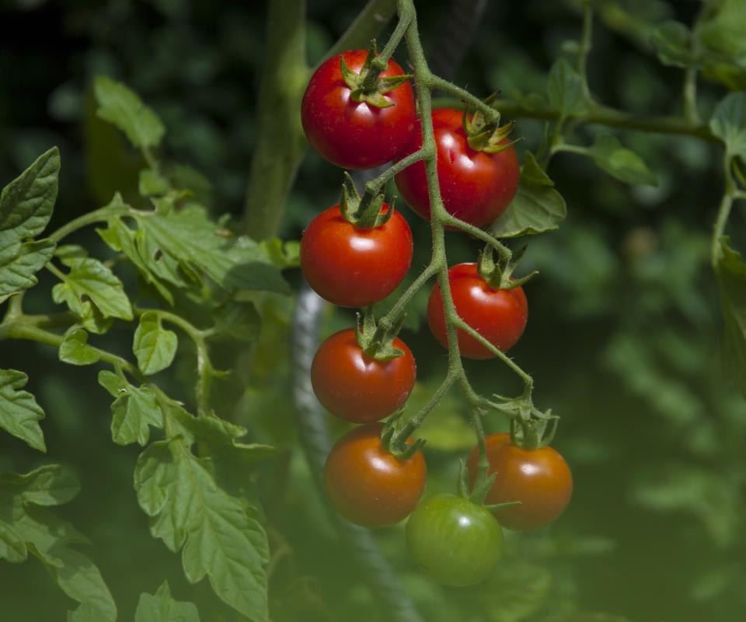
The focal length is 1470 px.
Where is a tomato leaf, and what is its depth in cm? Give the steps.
Pixel: (192, 251)
Edges: (99, 231), (288, 285)
Apparent span = sqrt((288 - 99)^2 + (285 - 231)^2) = 197 px
True span: about 5.6 cm
Depth = focal length * true span / apparent span = 1470 * 5.6 / 197 = 41.8 cm
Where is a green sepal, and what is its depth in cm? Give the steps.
Pixel: (371, 80)
Edges: (339, 64), (392, 90)
Apparent span = sqrt((392 - 339)^2 + (90 - 64)^2) = 59 px
True span: about 1.4 cm
Depth = focal length * true span / apparent span = 1470 * 1.4 / 59 = 34.9 cm
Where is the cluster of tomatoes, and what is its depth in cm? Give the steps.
Pixel: (390, 365)
Edges: (363, 50), (456, 583)
Apparent span = sqrt((456 - 363)^2 + (583 - 50)^2) = 541 px
True span: about 13.8 cm
Depth = focal length * true span / apparent span = 1470 * 13.8 / 541 = 37.5 cm
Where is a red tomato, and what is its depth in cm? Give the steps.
Pixel: (461, 173)
Edges: (405, 147), (512, 198)
Apparent span = sqrt((512 - 405)^2 + (198 - 147)^2) = 119 px
True span: about 3.0 cm
Depth = focal length * true span / apparent span = 1470 * 3.0 / 119 = 37.1 cm
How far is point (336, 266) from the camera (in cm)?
36.8
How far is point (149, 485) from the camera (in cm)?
37.4
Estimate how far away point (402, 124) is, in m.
0.37
